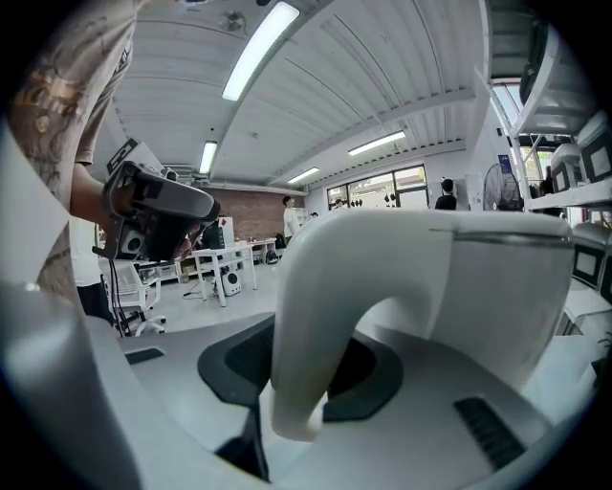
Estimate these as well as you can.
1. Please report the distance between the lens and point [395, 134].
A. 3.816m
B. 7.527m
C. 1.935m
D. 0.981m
C.
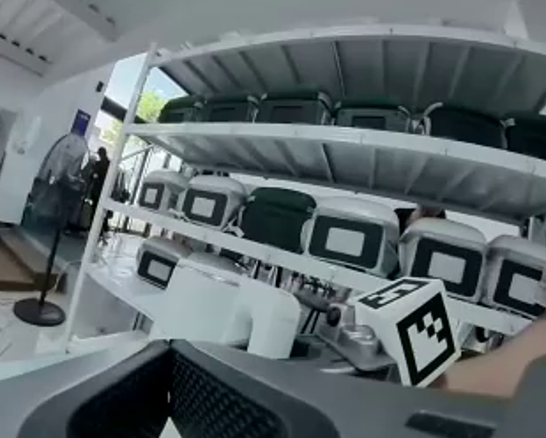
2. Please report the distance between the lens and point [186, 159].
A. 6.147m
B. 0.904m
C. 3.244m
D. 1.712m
D.
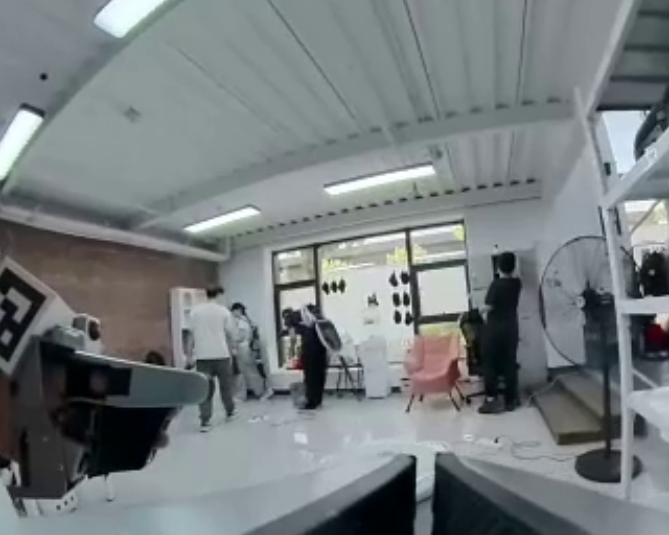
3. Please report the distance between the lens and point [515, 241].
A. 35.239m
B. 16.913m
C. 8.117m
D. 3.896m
D.
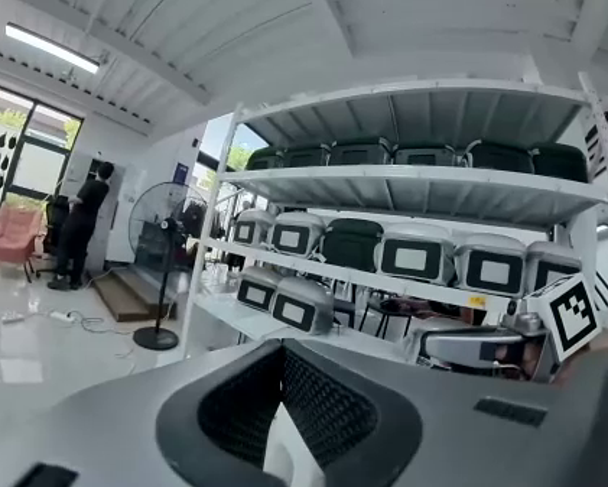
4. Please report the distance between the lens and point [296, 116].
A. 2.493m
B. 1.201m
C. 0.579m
B.
